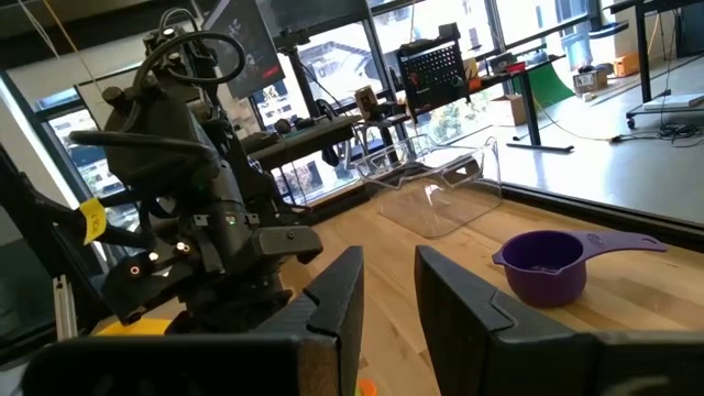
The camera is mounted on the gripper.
Given 3 metres, is the surface at (484, 25) nearer the camera than that? Answer yes or no.
=> no
The surface at (535, 275) — depth?
=> around 0.32 metres
As seen in the photo, which lies farther from the camera: the surface at (306, 244) or the surface at (446, 97)?
=> the surface at (446, 97)
